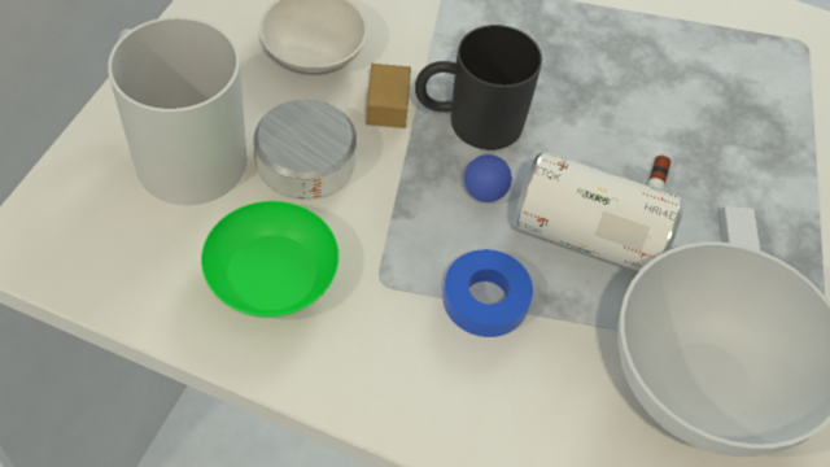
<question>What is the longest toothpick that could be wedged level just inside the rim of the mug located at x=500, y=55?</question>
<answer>approximately 67 mm</answer>
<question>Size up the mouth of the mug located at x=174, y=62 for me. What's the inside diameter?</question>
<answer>approximately 92 mm</answer>
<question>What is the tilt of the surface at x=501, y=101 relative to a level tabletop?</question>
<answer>approximately 89 degrees</answer>
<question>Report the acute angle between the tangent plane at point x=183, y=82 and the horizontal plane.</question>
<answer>approximately 89 degrees</answer>
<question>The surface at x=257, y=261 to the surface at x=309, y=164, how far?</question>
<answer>approximately 89 mm</answer>
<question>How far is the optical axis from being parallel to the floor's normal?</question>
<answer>approximately 35 degrees</answer>
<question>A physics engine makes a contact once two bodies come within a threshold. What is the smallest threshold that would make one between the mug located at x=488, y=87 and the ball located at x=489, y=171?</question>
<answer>approximately 25 mm</answer>
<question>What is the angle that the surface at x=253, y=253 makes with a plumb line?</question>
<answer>approximately 90 degrees</answer>
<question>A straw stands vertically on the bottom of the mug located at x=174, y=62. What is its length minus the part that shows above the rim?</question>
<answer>approximately 113 mm</answer>
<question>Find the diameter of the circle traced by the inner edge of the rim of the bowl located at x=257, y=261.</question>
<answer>approximately 103 mm</answer>
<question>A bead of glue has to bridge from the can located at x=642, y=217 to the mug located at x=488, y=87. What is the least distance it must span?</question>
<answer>approximately 44 mm</answer>
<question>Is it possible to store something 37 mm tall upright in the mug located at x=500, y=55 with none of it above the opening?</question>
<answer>yes</answer>
